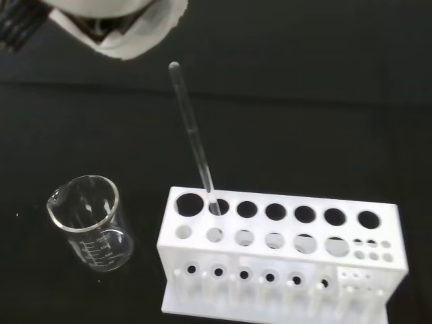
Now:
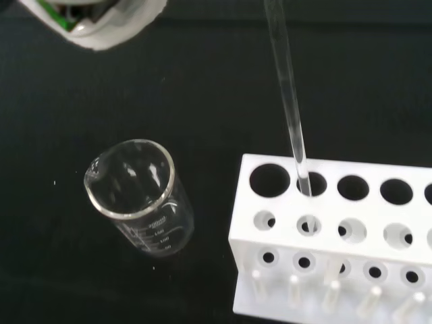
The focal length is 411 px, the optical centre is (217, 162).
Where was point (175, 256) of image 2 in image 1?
[117, 271]
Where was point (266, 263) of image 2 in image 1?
[189, 273]
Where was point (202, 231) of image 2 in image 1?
[140, 251]
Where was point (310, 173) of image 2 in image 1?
[218, 199]
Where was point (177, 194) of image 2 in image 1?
[120, 216]
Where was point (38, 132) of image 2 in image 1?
[4, 173]
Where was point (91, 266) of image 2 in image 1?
[46, 281]
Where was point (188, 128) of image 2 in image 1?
[133, 171]
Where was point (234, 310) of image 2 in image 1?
[162, 310]
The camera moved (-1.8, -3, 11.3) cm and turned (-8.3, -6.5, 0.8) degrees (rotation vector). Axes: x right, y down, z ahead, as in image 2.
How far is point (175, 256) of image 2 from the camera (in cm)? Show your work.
Match in image 1: (117, 271)
Lens distortion: small
Without the rotation = (117, 271) rotated by (8.3, 6.5, -0.8) degrees = (168, 209)
Shift in y = 209 - 256 = -47 px
Pixels from centre = 209 - 162 = 47 px
Depth = (focal length * move down - pixels from centre * move ahead) / shift = (411 * (-3) - 47 * 11.3) / (-47) = (-1233 - 531.1) / (-47) = -1764.1 / (-47) = 37.5 cm
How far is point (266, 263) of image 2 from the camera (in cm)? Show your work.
Match in image 1: (189, 273)
Lens distortion: small
Without the rotation = (189, 273) rotated by (8.3, 6.5, -0.8) degrees = (237, 211)
Shift in y = 211 - 263 = -52 px
Pixels from centre = 211 - 162 = 49 px
Depth = (focal length * move down - pixels from centre * move ahead) / shift = (411 * (-3) - 49 * 11.3) / (-52) = (-1233 - 553.7) / (-52) = -1786.7 / (-52) = 34.4 cm
